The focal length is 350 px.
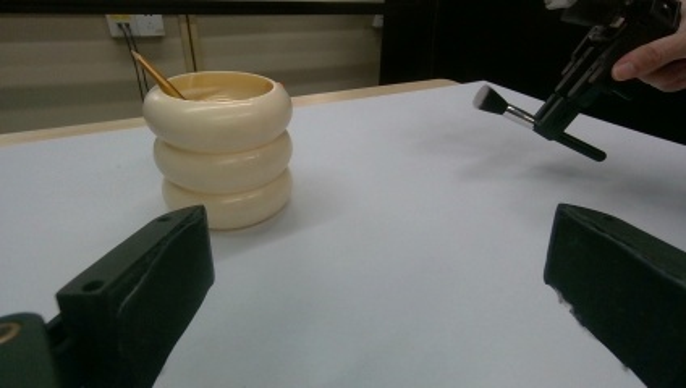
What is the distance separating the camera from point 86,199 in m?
0.293

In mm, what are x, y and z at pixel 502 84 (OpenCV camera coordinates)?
(577, -397, 1268)

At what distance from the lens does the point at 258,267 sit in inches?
9.54

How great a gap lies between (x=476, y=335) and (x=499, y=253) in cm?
8.5

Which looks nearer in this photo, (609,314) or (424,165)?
(609,314)

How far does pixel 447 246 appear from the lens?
0.274 meters

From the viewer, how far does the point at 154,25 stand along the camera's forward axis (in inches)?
49.16

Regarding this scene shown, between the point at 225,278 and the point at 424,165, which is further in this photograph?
the point at 424,165

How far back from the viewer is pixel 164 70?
1349 millimetres

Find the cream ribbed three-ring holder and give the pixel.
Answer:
(219,146)

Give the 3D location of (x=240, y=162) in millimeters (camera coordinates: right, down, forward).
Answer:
(-71, -22, 242)

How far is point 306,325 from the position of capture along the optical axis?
0.675ft

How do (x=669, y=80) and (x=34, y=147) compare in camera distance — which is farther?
(x=34, y=147)

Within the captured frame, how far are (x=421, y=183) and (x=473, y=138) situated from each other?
0.505 feet

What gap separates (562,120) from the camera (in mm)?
338

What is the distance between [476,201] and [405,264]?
0.122m

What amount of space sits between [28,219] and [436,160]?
1.232ft

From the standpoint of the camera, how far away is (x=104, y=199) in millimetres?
294
